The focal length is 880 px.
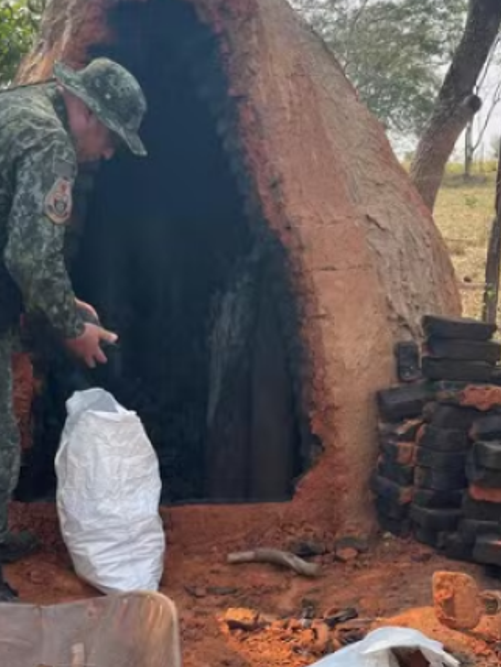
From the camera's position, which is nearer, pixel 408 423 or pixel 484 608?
pixel 484 608

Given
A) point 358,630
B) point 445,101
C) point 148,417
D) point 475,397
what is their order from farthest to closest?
1. point 445,101
2. point 148,417
3. point 475,397
4. point 358,630

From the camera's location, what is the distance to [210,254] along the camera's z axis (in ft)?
17.6

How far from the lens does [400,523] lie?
4.11 meters

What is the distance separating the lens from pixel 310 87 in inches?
180

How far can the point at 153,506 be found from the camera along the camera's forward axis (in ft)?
12.1

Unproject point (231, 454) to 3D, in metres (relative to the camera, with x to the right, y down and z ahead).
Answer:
(-0.11, 0.71, 5.10)

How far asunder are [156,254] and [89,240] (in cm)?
44

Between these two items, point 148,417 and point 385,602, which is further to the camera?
point 148,417

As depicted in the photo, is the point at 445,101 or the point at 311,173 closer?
the point at 311,173

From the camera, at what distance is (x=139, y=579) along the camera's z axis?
360 cm

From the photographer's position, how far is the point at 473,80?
7832mm

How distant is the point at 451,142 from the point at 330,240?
12.4 ft

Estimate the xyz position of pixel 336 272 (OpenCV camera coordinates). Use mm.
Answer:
(407, -282, 4310)

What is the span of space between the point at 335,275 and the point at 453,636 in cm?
180

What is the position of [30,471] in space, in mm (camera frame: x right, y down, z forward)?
(-1139, 714, 4445)

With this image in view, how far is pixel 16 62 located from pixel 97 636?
696 centimetres

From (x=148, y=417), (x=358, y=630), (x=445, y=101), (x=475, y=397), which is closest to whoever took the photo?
(x=358, y=630)

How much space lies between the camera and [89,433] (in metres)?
3.56

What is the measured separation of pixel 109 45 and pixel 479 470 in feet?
8.60

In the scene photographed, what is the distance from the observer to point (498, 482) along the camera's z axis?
3709 mm

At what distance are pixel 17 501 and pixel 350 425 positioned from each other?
5.44ft

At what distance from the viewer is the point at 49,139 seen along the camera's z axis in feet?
10.2
